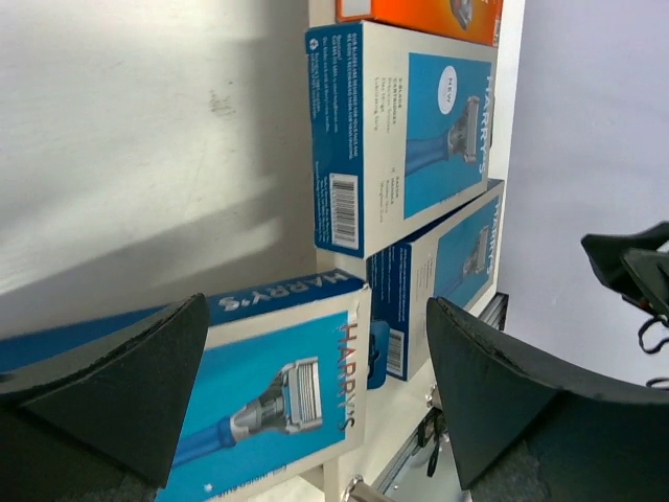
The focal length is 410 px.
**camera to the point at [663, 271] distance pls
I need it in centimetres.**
40.0 cm, roughly.

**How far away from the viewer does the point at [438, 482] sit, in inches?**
About 32.0 in.

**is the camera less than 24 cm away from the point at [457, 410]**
Yes

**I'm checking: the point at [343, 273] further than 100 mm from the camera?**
Yes

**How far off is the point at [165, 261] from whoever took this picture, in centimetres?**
That's 23.5 cm.

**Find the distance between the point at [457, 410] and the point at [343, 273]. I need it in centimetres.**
Best guess: 14.3 cm.

